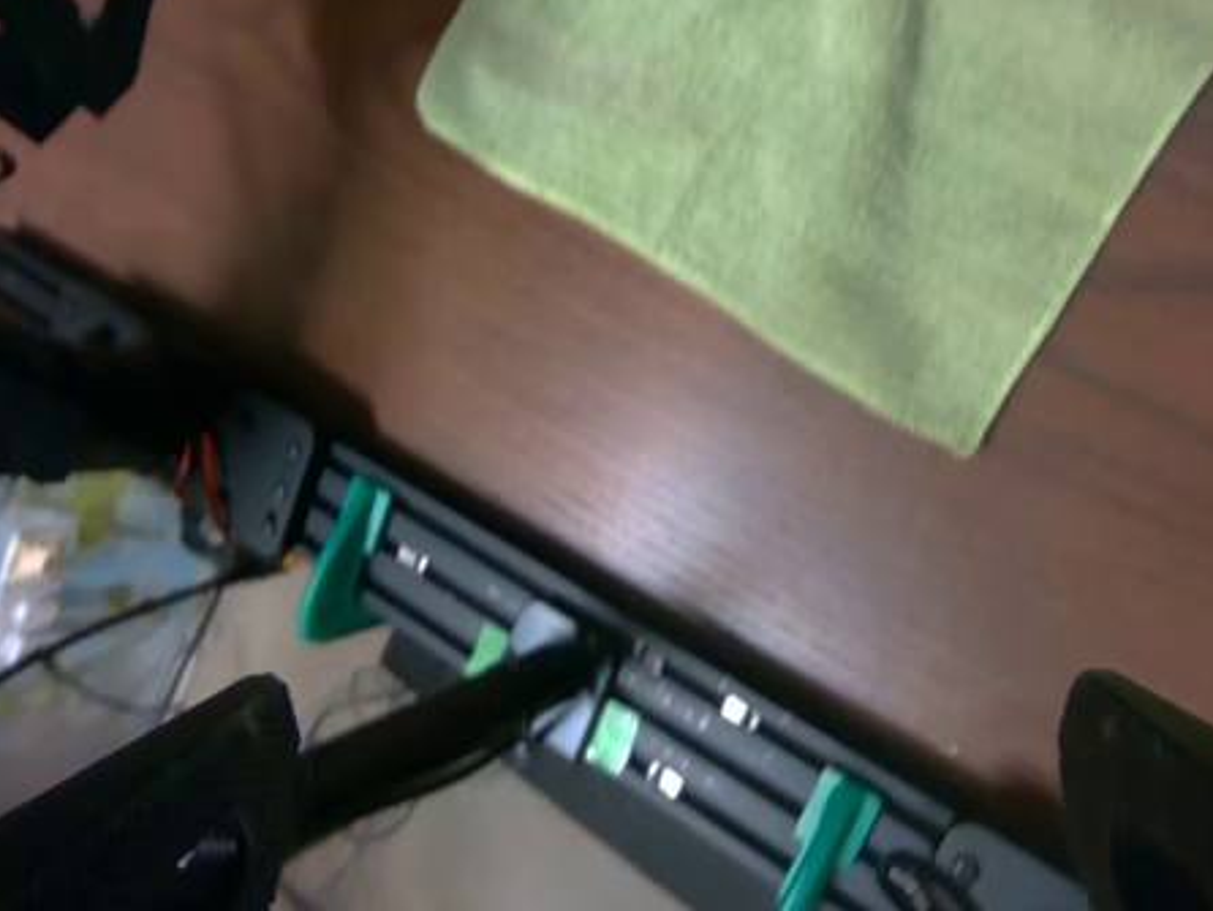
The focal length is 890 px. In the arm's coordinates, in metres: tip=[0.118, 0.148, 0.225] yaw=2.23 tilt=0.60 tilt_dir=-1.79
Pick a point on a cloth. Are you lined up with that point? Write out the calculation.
Cloth: at (852, 118)
Going straight down, the gripper lands at: (941, 530)
Error right in the image ≈ -0.031 m
Error up in the image ≈ 0.151 m
Image right, in the arm's axes = (cos(yaw), sin(yaw)) = (cos(2.23), sin(2.23)) = (-0.612, 0.790)
Image up, in the arm's axes = (-sin(yaw), cos(yaw)) = (-0.790, -0.612)
Move = error right × image right + error up × image up = -0.031 × (-0.612, 0.790) + 0.151 × (-0.790, -0.612) = (-0.100, -0.117) m
Target = tip + move = (0.118, 0.148) + (-0.100, -0.117) = (0.018, 0.031) m
Distance to move = √((-0.100)² + (-0.117)²) = 0.154 m
Lined up (within 0.02 m)? 0.154 ≥ 0.02, so no
